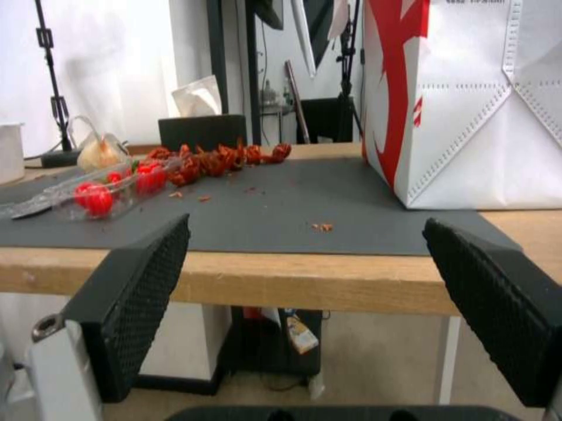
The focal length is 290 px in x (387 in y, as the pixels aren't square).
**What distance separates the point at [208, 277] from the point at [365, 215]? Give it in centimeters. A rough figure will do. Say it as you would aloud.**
Seventeen centimetres

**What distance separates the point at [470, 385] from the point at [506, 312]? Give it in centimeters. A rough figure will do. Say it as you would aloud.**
One hundred thirty-five centimetres

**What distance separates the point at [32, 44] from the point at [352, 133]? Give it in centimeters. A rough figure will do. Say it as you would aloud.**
One hundred ninety-nine centimetres

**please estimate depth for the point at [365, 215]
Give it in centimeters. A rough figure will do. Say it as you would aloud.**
Thirty centimetres

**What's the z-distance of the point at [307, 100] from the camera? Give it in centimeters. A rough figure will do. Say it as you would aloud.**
Two hundred eighty centimetres

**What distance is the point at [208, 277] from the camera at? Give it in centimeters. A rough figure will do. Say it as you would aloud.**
Twenty-two centimetres

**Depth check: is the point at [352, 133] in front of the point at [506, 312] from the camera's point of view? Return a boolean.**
False

